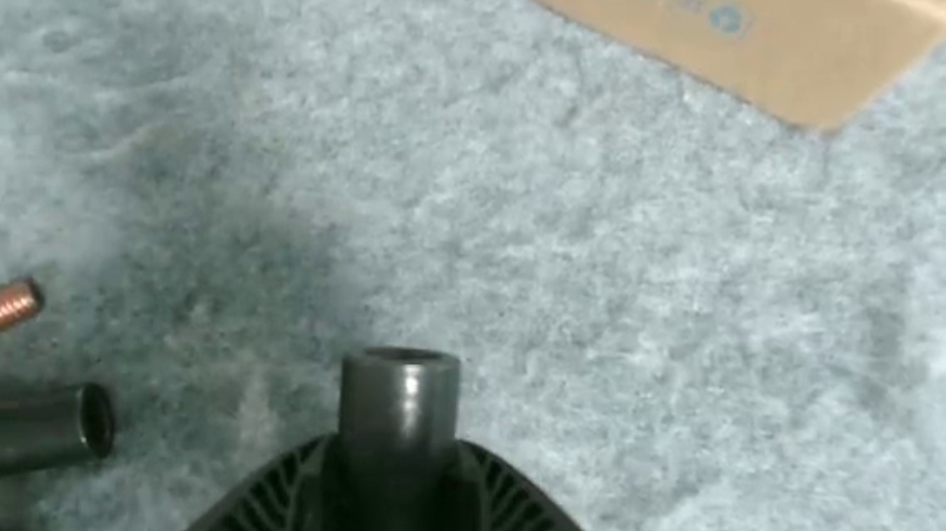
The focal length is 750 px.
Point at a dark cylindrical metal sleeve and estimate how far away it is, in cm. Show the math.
Location: (397, 450)
Opposite edges: (338, 467), (444, 473)
Size in the image = √((444 - 338)² + (473 - 467)²) = 106 px
Real size ≈ 1.7 cm
Distance = focal length × real size / size in the image = 750 × 1.7 / 106 = 12.0 cm
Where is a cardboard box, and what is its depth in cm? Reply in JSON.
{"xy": [800, 25], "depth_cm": 16.2}
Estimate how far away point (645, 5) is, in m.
0.182
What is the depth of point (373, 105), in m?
0.193
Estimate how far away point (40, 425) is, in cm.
16.1
